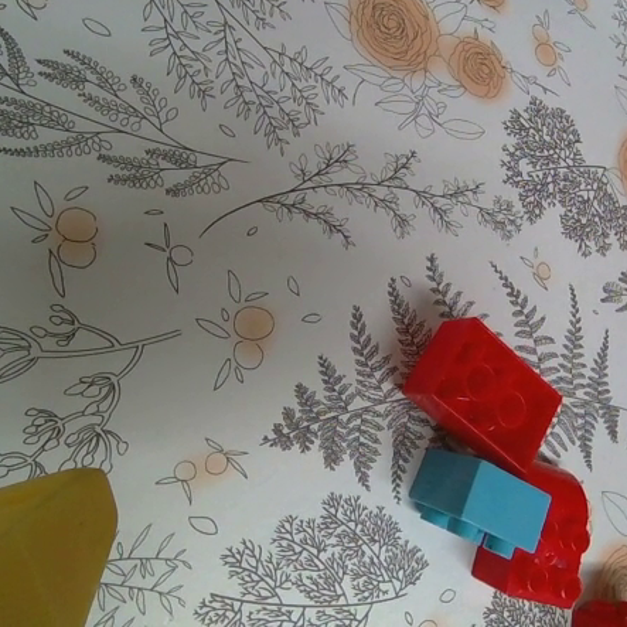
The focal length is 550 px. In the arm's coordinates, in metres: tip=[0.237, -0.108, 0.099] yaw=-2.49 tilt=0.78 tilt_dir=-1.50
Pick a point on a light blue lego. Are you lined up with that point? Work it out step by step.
Light blue lego: at (481, 500)
Where the gripper would land if it went straight down: (250, 446)
Offset right in the picture ≈ 0.064 m
Offset up in the picture ≈ -0.017 m
Picture right, in the arm's axes = (cos(yaw), sin(yaw)) = (cos(-2.49), sin(-2.49)) = (-0.795, -0.606)
Picture up, in the arm's axes = (-sin(yaw), cos(yaw)) = (0.606, -0.795)
Move = offset right * picture right + offset up * picture up = 0.064 * (-0.795, -0.606) + (-0.017) * (0.606, -0.795) = (-0.061, -0.025) m
Target = tip + move = (0.237, -0.108) + (-0.061, -0.025) = (0.176, -0.133) m
Length of the move = sqrt((-0.061)^2 + (-0.025)^2) = 0.066 m
Lined up (within 0.02 m)? 0.066 >= 0.02, so no
